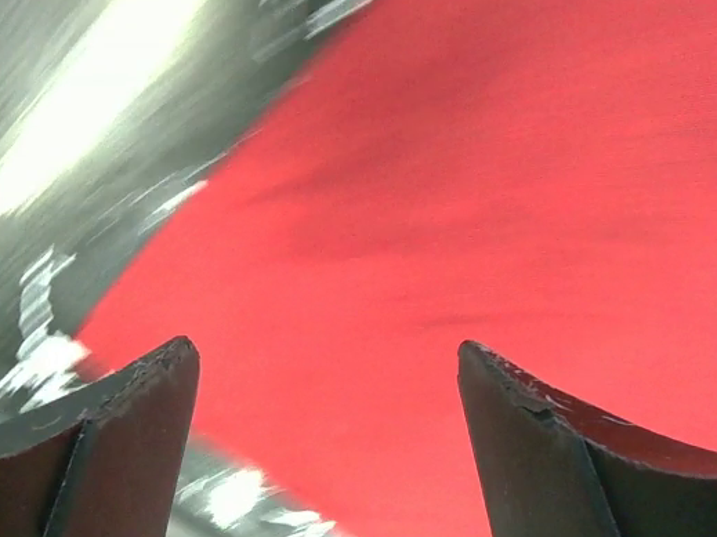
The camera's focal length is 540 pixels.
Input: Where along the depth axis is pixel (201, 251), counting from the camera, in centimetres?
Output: 22.2 cm
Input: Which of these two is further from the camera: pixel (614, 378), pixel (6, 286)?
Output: pixel (614, 378)
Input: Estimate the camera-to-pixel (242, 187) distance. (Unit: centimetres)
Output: 21.4 cm
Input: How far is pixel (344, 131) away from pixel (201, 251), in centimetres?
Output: 7.6 cm
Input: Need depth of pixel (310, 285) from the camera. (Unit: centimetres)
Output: 23.5 cm
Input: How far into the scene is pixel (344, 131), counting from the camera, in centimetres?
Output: 21.1 cm
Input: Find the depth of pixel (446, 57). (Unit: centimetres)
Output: 20.6 cm
